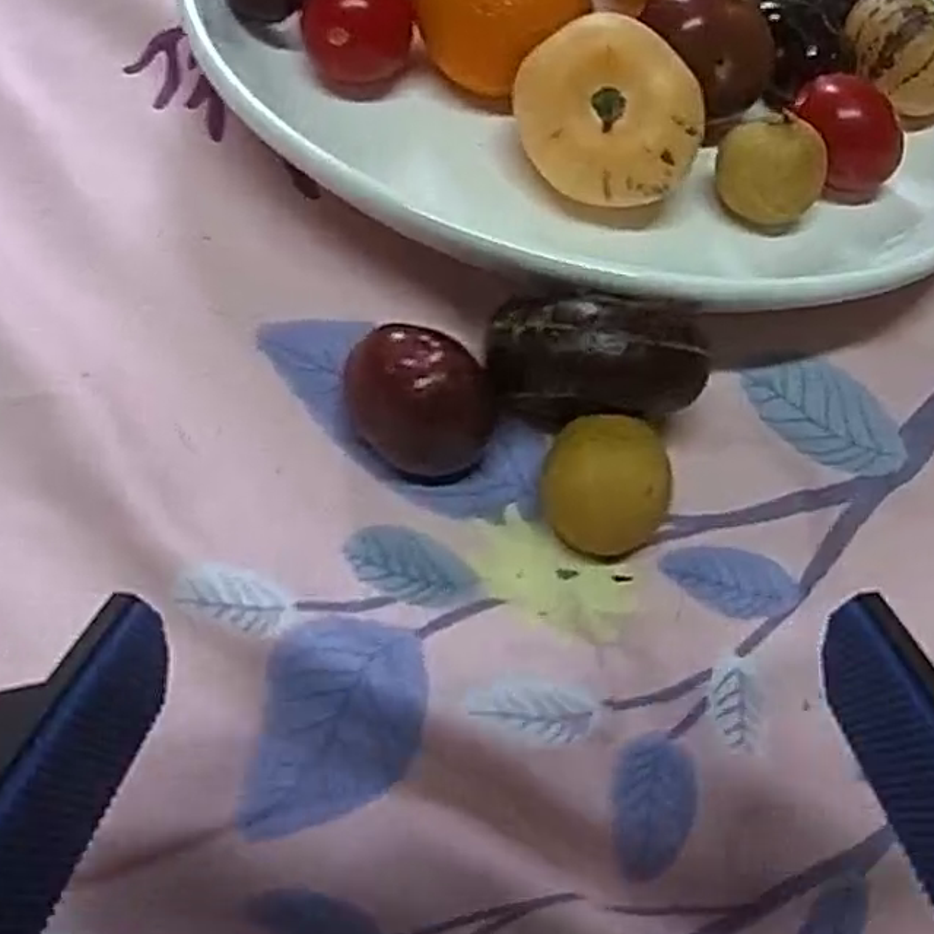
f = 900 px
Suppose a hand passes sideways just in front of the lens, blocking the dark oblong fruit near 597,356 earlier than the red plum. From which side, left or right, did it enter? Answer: right
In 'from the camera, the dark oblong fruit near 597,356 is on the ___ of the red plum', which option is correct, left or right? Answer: right
